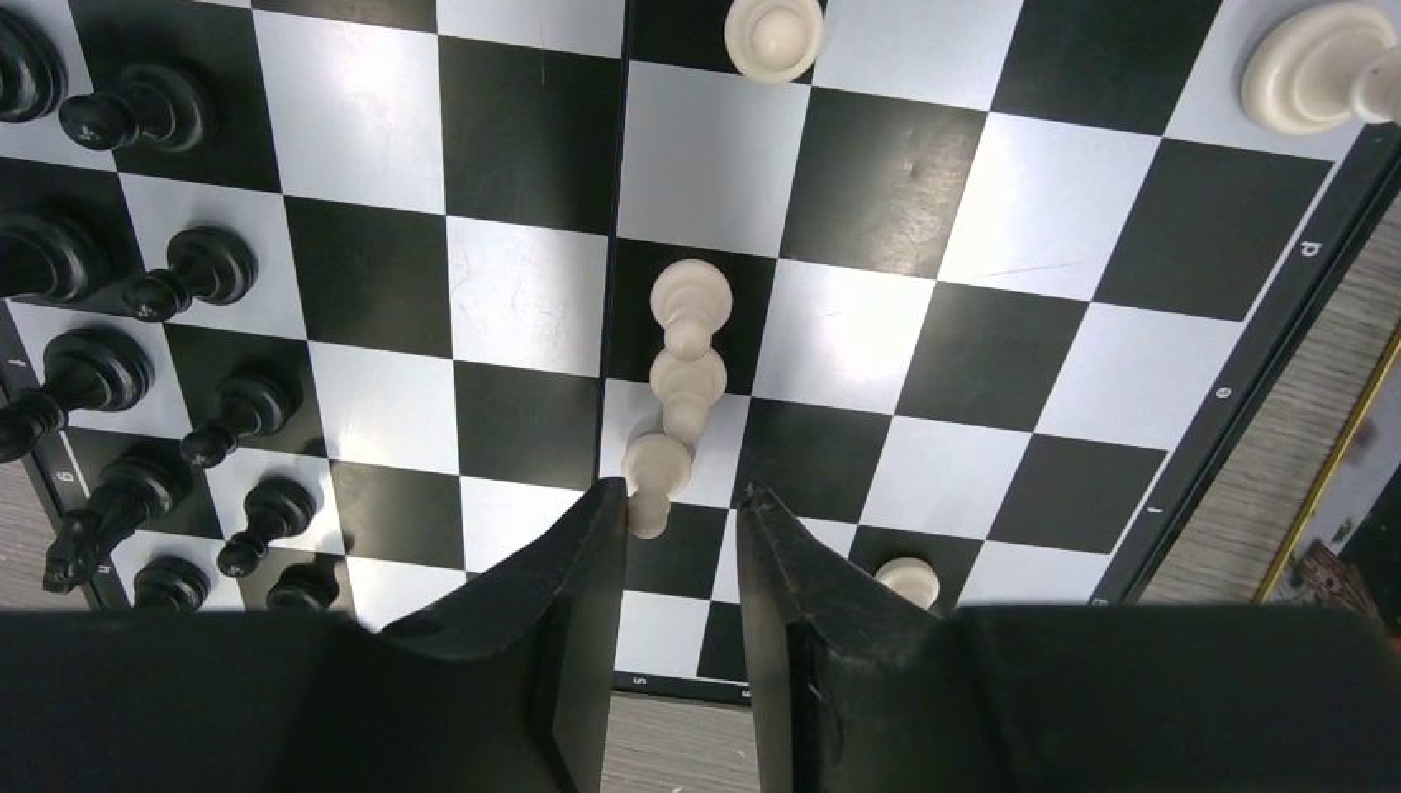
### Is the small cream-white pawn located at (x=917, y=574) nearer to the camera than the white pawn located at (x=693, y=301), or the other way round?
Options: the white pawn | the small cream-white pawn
the white pawn

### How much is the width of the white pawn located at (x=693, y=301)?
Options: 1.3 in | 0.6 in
0.6 in

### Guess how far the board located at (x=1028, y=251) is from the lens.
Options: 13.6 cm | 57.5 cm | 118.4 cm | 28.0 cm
13.6 cm

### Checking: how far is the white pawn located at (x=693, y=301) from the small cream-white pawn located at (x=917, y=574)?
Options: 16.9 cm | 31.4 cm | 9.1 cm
9.1 cm

